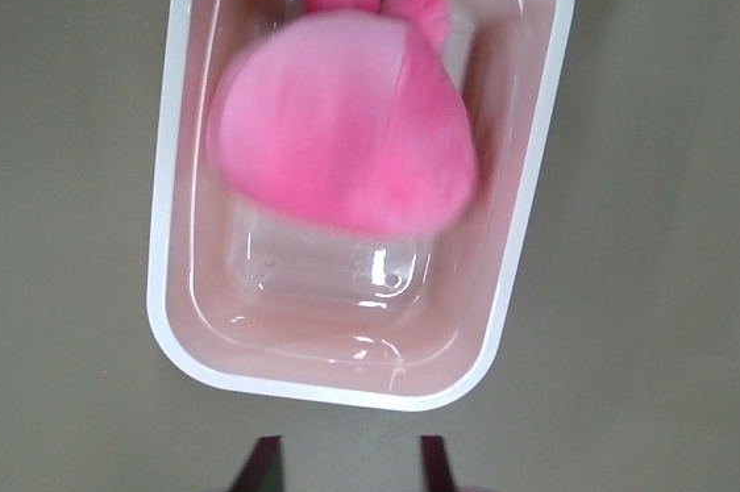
1. Sideways move to line up with the toy at [341, 125], please. I need it in cm.
left by 1.3 cm
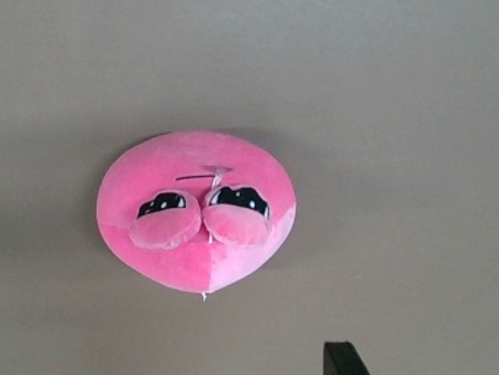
2. Sideways move to line up with the toy at [195, 210], please. I need it in cm.
right by 1.3 cm
